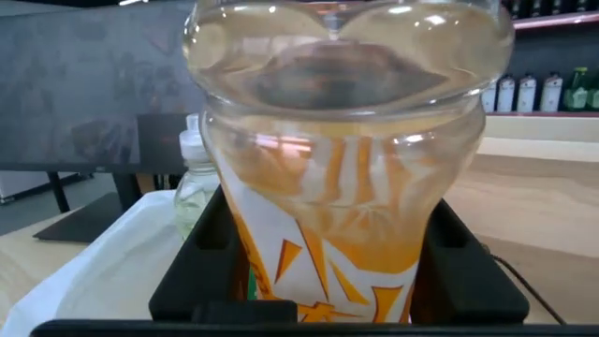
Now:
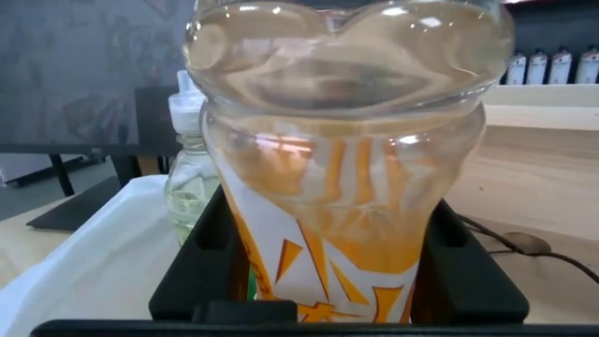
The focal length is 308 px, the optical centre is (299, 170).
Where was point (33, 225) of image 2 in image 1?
[38, 236]
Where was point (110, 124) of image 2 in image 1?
[115, 145]
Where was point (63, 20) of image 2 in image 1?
[75, 55]
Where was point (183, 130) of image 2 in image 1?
[190, 158]
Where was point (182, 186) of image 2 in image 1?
[187, 198]
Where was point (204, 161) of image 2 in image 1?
[206, 179]
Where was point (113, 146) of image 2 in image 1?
[116, 165]
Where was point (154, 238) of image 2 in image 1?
[160, 241]
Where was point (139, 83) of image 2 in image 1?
[142, 110]
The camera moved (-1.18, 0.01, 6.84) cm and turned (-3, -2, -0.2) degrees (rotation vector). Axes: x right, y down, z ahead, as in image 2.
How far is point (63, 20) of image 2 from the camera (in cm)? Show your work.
Match in image 1: (75, 55)
Lens distortion: small
Without the rotation = (75, 55) rotated by (3, 2, 0.2) degrees = (87, 39)
Shift in x = 87 - 63 = 24 px
Pixels from centre = 87 - 299 = -212 px
Depth = (focal length * move right - pixels from centre * move ahead) / shift = (308 * (-1.18) - (-212) * 6.84) / 24 = (-363.44 - (-1450.08)) / 24 = 1086.64 / 24 = 45.3 cm
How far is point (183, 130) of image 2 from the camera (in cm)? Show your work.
Match in image 1: (190, 158)
Lens distortion: small
Without the rotation = (190, 158) rotated by (3, 2, 0.2) degrees = (202, 142)
Shift in x = 202 - 183 = 19 px
Pixels from centre = 202 - 299 = -97 px
Depth = (focal length * move right - pixels from centre * move ahead) / shift = (308 * (-1.18) - (-97) * 6.84) / 19 = (-363.44 - (-663.48)) / 19 = 300.04 / 19 = 15.8 cm
